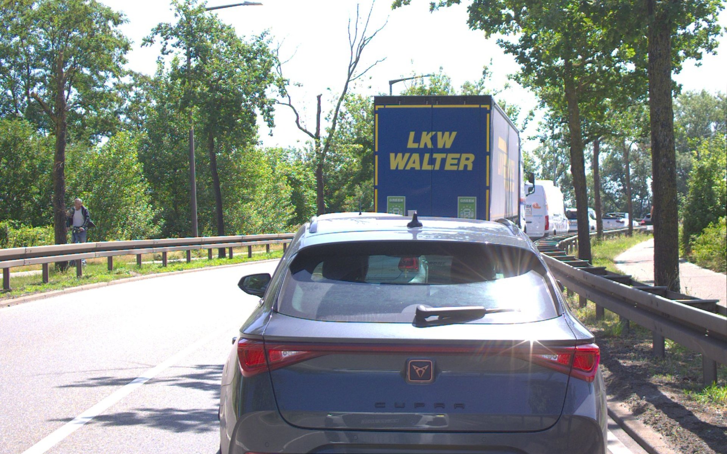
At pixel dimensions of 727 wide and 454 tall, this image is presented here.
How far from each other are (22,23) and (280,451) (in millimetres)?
61108

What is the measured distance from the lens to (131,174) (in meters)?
48.1

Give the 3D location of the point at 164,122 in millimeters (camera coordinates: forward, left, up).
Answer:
(53633, 8136, 4110)

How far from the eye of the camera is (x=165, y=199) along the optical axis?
53112mm

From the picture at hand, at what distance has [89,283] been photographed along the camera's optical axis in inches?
922

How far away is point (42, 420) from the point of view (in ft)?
29.9

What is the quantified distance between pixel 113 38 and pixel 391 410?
59.8 metres

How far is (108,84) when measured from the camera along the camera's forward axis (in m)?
63.4

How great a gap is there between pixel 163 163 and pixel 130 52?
46.8 feet

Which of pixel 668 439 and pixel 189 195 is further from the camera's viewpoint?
pixel 189 195

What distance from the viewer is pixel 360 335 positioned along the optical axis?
4.99 metres

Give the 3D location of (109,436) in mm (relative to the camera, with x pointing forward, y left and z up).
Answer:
(8540, 1659, -1400)

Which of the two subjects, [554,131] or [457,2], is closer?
[457,2]

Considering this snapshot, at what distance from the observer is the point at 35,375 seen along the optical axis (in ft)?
37.8

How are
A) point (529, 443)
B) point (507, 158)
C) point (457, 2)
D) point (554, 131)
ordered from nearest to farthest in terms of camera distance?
point (529, 443) < point (457, 2) < point (507, 158) < point (554, 131)

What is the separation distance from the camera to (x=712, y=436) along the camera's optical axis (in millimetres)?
7823

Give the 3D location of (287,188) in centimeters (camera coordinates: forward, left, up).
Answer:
(6080, 346, 160)

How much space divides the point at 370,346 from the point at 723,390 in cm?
564

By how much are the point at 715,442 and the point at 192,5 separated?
32959 millimetres

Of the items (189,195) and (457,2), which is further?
(189,195)

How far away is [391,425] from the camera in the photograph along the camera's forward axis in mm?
4864

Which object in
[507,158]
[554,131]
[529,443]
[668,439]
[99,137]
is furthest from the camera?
[99,137]

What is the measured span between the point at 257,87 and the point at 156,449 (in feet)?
98.5
